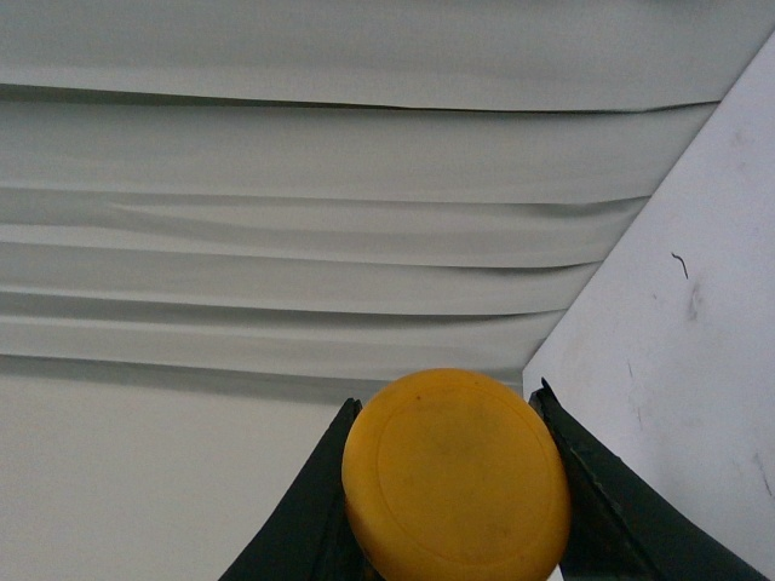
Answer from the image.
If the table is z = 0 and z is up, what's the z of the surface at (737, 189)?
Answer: Its height is 0.000 m.
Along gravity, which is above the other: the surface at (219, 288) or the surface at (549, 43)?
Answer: It's the surface at (219, 288).
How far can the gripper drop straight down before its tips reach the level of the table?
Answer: The tips are 0.237 m up.
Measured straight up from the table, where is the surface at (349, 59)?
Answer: Its height is 0.280 m.
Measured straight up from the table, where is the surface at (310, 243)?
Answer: Its height is 0.333 m.
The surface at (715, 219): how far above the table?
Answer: It's 0.000 m up.
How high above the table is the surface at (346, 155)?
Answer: It's 0.287 m up.
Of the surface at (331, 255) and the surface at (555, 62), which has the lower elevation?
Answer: The surface at (555, 62) is lower.
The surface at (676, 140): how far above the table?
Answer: It's 0.015 m up.
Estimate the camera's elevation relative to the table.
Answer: It's 0.245 m up.
